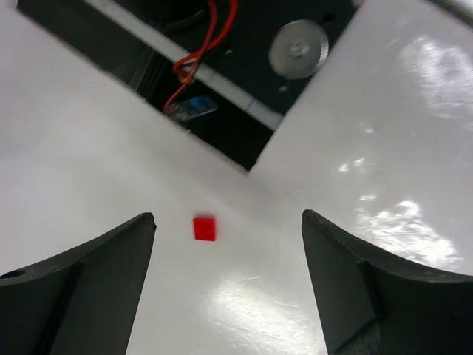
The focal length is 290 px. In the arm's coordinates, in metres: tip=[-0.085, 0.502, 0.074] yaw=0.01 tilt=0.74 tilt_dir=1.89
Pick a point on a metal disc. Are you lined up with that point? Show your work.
Metal disc: at (297, 48)
Going straight down, the gripper lands at: (249, 196)
Offset right in the image ~ 0.030 m
Offset up in the image ~ 0.088 m
Image right, in the arm's axes = (cos(yaw), sin(yaw)) = (cos(0.01), sin(0.01)) = (1.000, 0.010)
Image up, in the arm's axes = (-sin(yaw), cos(yaw)) = (-0.010, 1.000)
Move = offset right * image right + offset up * image up = 0.030 * (1.000, 0.010) + 0.088 * (-0.010, 1.000) = (0.029, 0.088) m
Goal = tip + move = (-0.085, 0.502) + (0.029, 0.088) = (-0.056, 0.590) m
Distance to move = sqrt(0.029**2 + 0.088**2) = 0.093 m
Lined up (within 0.02 m)? 0.093 >= 0.02, so no
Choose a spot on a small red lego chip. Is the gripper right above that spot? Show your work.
Small red lego chip: at (205, 228)
Going straight down, the gripper lands at: (249, 196)
Offset right in the image ~ -0.033 m
Offset up in the image ~ -0.026 m
Image right, in the arm's axes = (cos(yaw), sin(yaw)) = (cos(0.01), sin(0.01)) = (1.000, 0.010)
Image up, in the arm's axes = (-sin(yaw), cos(yaw)) = (-0.010, 1.000)
Move = offset right * image right + offset up * image up = -0.033 * (1.000, 0.010) + (-0.026) * (-0.010, 1.000) = (-0.033, -0.026) m
Goal = tip + move = (-0.085, 0.502) + (-0.033, -0.026) = (-0.118, 0.476) m
Distance to move = sqrt((-0.033)**2 + (-0.026)**2) = 0.042 m
Lined up (within 0.02 m)? 0.042 >= 0.02, so no
